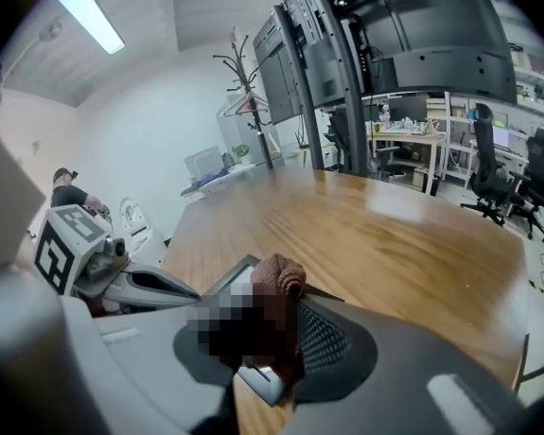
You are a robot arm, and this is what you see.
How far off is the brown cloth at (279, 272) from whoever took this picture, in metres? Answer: Its depth is about 0.099 m.
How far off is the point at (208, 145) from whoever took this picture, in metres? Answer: Its depth is about 1.886 m.
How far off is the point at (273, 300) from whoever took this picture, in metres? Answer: Its depth is about 0.089 m.
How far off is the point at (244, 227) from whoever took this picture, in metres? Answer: Its depth is about 0.322 m.
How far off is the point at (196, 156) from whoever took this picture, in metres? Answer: Its depth is about 1.075 m.
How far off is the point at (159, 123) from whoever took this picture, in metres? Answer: Its depth is about 1.516 m.
